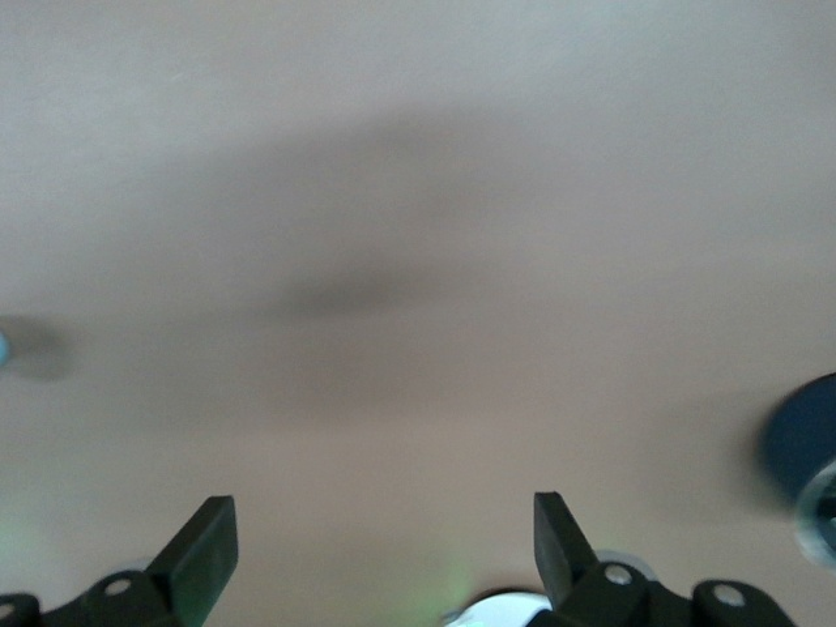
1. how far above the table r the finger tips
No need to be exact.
around 12 inches
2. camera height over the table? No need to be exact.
around 16 inches
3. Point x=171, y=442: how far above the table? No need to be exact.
around 0 inches
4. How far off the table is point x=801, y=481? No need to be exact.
around 3 inches
